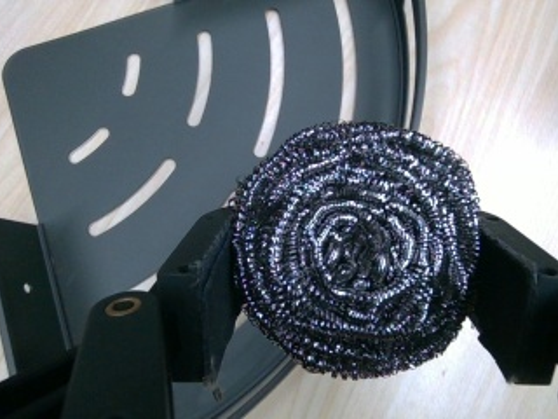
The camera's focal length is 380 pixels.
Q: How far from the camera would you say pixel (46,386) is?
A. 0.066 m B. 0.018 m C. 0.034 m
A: A
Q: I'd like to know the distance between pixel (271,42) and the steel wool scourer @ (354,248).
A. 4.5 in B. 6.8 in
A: B
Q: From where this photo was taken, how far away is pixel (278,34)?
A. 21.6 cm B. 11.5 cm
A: A
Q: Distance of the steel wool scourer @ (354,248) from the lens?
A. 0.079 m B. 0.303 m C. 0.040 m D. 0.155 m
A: A
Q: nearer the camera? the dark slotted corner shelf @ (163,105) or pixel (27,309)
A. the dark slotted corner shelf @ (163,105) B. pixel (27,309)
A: B
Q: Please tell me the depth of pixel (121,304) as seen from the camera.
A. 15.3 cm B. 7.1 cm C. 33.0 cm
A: B
